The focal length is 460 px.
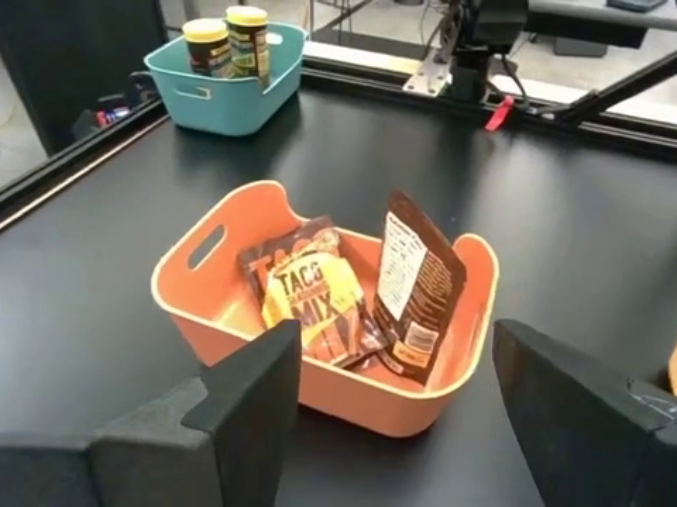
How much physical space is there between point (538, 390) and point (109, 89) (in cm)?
191.5

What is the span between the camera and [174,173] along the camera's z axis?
514 millimetres

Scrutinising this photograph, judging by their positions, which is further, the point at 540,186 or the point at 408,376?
the point at 540,186

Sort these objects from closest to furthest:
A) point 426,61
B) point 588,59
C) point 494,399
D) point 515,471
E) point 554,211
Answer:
point 515,471 < point 494,399 < point 554,211 < point 426,61 < point 588,59

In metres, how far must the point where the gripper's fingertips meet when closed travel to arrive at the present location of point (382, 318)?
0.209

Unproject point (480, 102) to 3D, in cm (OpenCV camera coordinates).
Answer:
(19.6, -20.9, 62.3)

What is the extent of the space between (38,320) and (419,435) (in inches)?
11.87

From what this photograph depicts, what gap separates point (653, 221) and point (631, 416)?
505 mm

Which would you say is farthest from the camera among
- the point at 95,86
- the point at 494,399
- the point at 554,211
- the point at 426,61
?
the point at 95,86

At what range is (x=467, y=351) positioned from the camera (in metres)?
0.283

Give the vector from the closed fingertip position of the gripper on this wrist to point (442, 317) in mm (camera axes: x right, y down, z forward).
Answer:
(47, 18, 161)

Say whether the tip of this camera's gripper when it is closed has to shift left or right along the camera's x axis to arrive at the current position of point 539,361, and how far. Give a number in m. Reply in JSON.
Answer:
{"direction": "right", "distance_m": 0.022}

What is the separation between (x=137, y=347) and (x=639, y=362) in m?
0.380

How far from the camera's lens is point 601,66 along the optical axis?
2857 millimetres

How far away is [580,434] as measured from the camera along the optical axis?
7.0 cm

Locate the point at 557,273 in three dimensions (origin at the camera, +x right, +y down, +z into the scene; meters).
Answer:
(0.199, 0.019, 0.406)

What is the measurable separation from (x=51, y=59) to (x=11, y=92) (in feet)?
4.608

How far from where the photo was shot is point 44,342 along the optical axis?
13.64 inches

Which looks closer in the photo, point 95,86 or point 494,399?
point 494,399

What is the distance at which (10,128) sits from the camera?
228.4 centimetres

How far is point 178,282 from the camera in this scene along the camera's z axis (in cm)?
30.8

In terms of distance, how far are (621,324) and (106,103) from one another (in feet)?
5.534

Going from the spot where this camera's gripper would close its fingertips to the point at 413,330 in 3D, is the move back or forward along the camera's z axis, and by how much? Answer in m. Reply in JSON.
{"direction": "forward", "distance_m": 0.180}

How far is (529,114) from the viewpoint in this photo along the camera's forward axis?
1.983 feet

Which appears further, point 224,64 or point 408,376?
point 224,64

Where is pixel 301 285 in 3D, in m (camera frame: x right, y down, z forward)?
(-0.028, 0.024, 0.344)

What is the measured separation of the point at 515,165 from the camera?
541mm
